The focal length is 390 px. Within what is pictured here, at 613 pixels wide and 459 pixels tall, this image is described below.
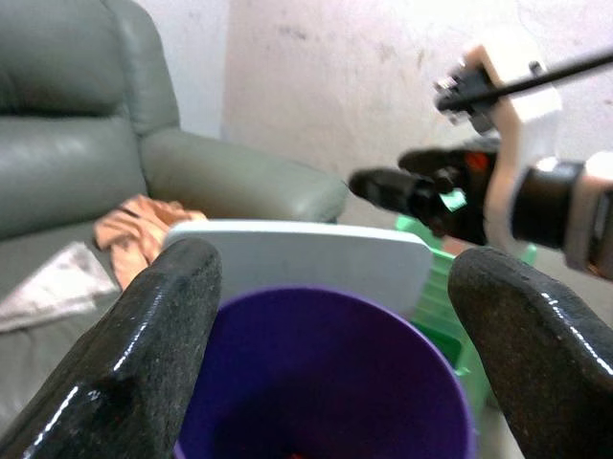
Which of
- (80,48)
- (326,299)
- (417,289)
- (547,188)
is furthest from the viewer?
(80,48)

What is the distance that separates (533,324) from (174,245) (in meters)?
0.08

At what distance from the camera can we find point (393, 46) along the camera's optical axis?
1.06m

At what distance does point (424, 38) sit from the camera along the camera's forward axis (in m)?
1.01

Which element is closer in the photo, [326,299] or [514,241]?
[514,241]

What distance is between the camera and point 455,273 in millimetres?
102

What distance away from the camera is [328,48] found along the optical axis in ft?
3.90

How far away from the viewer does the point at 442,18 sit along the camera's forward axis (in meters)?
0.97

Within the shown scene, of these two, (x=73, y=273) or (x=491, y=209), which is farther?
(x=73, y=273)

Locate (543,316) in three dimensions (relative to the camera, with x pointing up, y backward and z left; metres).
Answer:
(-0.015, -0.068, -0.041)

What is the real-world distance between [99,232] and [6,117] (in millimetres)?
327

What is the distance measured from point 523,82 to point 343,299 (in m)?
0.36

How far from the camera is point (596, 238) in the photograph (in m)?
0.17

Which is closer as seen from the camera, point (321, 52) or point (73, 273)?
point (73, 273)

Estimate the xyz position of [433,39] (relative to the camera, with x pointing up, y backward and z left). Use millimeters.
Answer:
(491, -998, -320)

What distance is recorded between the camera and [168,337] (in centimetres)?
6.6

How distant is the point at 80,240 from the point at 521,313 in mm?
915

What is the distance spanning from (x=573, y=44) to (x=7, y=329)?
1.19 metres

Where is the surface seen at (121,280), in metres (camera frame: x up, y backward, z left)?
(-0.095, -0.715, 0.348)

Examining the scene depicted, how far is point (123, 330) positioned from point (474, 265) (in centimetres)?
7.7

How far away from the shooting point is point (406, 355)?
45.2 centimetres

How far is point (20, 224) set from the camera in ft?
2.67

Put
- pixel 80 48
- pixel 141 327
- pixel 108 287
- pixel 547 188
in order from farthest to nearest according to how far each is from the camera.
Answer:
pixel 80 48 → pixel 108 287 → pixel 547 188 → pixel 141 327
